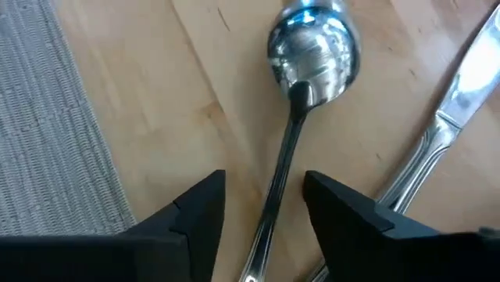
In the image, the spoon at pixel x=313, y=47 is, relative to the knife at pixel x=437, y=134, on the left.
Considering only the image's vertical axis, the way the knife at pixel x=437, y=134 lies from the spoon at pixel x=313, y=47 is down.
